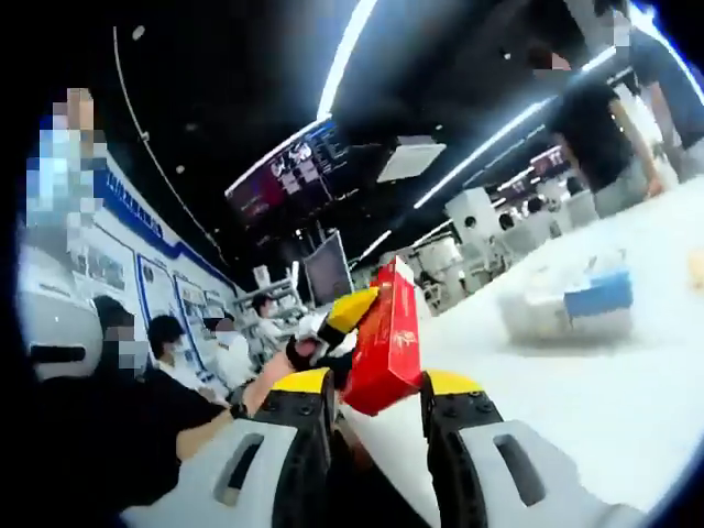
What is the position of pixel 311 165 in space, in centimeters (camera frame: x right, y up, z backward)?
(-23.9, 39.0, -81.6)

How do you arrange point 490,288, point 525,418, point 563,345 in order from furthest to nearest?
point 490,288 > point 563,345 > point 525,418

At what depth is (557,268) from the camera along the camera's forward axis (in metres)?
0.272

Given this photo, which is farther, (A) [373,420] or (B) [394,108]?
(B) [394,108]

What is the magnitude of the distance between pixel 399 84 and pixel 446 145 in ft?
5.335

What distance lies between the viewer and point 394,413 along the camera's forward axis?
247 millimetres

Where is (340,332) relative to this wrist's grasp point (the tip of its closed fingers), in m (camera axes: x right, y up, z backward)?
(-0.040, -0.001, -0.064)

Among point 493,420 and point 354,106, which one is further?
point 354,106

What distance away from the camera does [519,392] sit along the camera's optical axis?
0.169 metres

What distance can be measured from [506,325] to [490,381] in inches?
3.83

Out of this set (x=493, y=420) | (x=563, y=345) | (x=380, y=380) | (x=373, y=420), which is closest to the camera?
(x=493, y=420)

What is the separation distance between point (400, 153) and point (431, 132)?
25.11 inches

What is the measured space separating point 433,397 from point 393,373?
2.4cm

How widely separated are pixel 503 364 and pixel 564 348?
0.269 ft

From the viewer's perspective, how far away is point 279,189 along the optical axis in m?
0.874

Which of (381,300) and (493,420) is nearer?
(493,420)

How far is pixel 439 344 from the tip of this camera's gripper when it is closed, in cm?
33.5

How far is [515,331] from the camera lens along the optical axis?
0.882 ft

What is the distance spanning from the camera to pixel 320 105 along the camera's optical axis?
63.97 inches

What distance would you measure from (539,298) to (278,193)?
0.949m

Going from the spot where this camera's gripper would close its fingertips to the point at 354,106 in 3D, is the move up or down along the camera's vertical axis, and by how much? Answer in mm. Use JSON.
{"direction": "up", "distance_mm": 1880}

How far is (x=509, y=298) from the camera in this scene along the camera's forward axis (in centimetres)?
27.0

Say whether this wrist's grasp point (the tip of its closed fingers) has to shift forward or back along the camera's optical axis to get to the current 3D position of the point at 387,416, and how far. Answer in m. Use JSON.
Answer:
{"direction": "forward", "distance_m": 0.118}

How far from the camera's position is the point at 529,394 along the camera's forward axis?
157 mm

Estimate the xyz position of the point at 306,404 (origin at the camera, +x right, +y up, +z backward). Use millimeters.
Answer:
(-25, -50, -72)

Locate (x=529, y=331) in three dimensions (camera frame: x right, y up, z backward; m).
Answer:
(0.201, -0.084, -0.243)

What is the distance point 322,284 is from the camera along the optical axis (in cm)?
91.6
